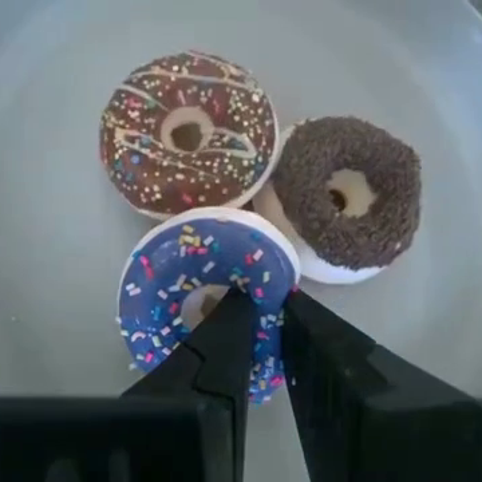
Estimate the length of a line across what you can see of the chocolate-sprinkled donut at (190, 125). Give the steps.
True size ≈ 4.6 cm
Edge pixels: (100, 147), (275, 118)
Size in the image = √((275 - 100)² + (147 - 118)²) = 177 px
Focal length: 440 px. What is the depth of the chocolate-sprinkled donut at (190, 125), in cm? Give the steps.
Depth = focal length × true size / size in the image = 440 × 4.6 / 177 = 11.4 cm
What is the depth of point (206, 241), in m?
0.097
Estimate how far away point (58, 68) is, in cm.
13.1
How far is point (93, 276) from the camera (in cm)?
12.1
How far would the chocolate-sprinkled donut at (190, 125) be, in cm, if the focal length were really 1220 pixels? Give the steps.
Depth = focal length × true size / size in the image = 1220 × 4.6 / 177 = 31.7 cm
